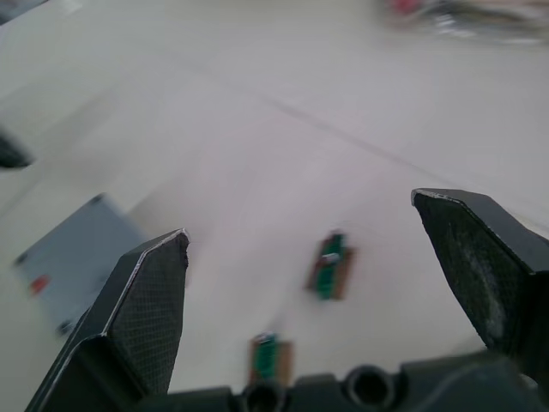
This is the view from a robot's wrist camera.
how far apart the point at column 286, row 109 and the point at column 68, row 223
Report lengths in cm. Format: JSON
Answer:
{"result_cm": 20.9}
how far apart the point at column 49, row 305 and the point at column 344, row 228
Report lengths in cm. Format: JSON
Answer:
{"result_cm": 18.7}
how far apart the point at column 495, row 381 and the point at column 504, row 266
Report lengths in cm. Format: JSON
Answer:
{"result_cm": 2.6}
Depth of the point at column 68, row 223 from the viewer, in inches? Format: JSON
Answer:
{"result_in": 8.2}
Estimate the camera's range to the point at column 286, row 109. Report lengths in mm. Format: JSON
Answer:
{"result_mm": 323}
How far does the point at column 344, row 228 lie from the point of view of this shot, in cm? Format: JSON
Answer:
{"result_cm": 23.9}
